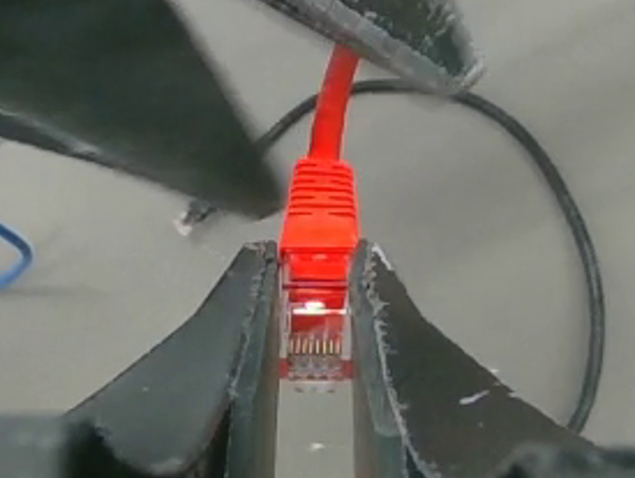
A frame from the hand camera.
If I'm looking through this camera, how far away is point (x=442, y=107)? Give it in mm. The camera sees point (x=442, y=107) at a depth of 480 mm.
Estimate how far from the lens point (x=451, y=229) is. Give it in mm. The distance between the lens and point (x=451, y=229) is 468 mm.
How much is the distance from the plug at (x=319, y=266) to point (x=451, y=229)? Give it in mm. The Euclidean distance from the plug at (x=319, y=266) to point (x=451, y=229) measures 328 mm.
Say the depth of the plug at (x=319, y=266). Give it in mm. Along the camera's viewing axis, the plug at (x=319, y=266) is 147 mm out.
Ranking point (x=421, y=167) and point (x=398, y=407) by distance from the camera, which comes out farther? Comparing point (x=421, y=167) with point (x=398, y=407), the object at greater depth is point (x=421, y=167).
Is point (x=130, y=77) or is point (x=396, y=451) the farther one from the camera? Between point (x=130, y=77) and point (x=396, y=451), the one lying at greater depth is point (x=130, y=77).
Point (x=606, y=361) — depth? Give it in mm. Point (x=606, y=361) appears at a camera distance of 422 mm.
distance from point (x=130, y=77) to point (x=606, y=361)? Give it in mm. Point (x=130, y=77) and point (x=606, y=361) are 310 mm apart.
